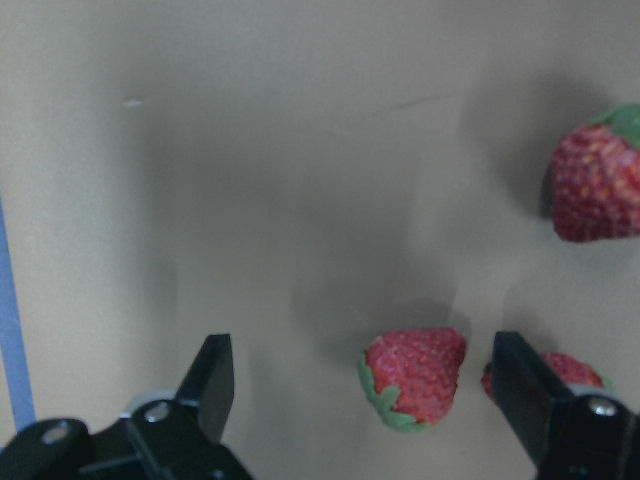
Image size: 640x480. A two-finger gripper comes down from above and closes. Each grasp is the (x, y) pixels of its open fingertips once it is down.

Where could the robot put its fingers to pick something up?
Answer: [[324, 358], [500, 345]]

